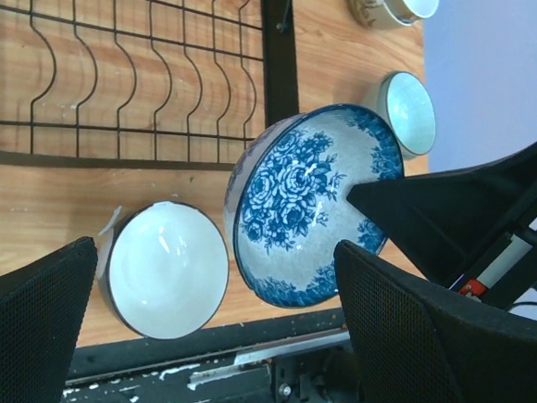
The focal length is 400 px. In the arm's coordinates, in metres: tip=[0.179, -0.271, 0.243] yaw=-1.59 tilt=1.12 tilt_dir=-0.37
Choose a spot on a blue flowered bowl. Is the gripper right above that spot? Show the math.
Blue flowered bowl: at (329, 150)
Where the gripper would land: (57, 247)
Offset right in the picture ≈ 0.109 m
Offset up in the picture ≈ 0.061 m
Picture right, in the arm's axes = (cos(yaw), sin(yaw)) = (cos(-1.59), sin(-1.59)) = (-0.019, -1.000)
Picture up, in the arm's axes = (-sin(yaw), cos(yaw)) = (1.000, -0.019)
Move = offset right * picture right + offset up * picture up = 0.109 * (-0.019, -1.000) + 0.061 * (1.000, -0.019) = (0.059, -0.110) m
New position = tip + move = (0.179, -0.271) + (0.059, -0.110) = (0.238, -0.381) m
Length of the move = sqrt(0.059^2 + (-0.110)^2) = 0.125 m
Lined up (within 0.02 m)? 0.125 >= 0.02, so no
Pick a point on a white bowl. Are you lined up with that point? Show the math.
White bowl: at (162, 273)
Where the gripper would land: (57, 247)
Offset right in the picture ≈ 0.089 m
Offset up in the picture ≈ -0.022 m
Picture right, in the arm's axes = (cos(yaw), sin(yaw)) = (cos(-1.59), sin(-1.59)) = (-0.019, -1.000)
Picture up, in the arm's axes = (-sin(yaw), cos(yaw)) = (1.000, -0.019)
Move = offset right * picture right + offset up * picture up = 0.089 * (-0.019, -1.000) + (-0.022) * (1.000, -0.019) = (-0.024, -0.089) m
New position = tip + move = (0.179, -0.271) + (-0.024, -0.089) = (0.155, -0.360) m
Length of the move = sqrt((-0.024)^2 + (-0.089)^2) = 0.092 m
Lined up (within 0.02 m)? 0.092 >= 0.02, so no
